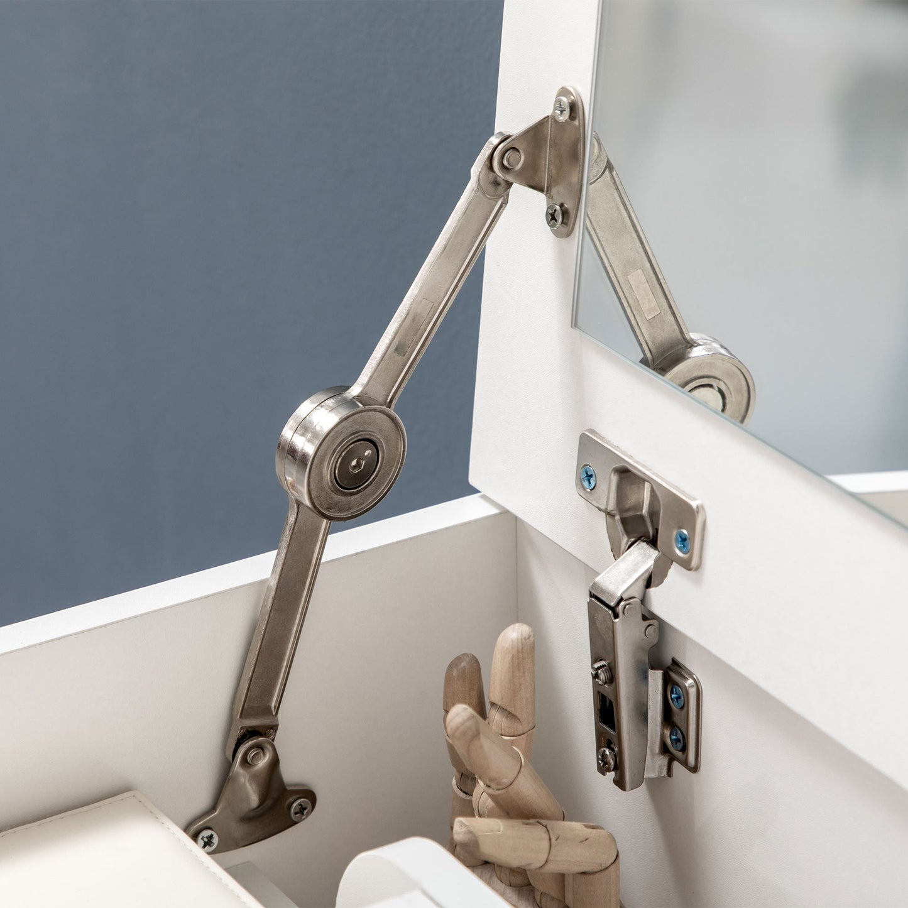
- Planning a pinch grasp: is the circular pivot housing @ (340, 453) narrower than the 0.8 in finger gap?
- No
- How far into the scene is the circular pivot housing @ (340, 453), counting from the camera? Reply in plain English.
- Depth: 23.8 in.
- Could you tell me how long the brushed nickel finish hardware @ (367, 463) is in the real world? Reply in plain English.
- I'd guess 10.3 in.
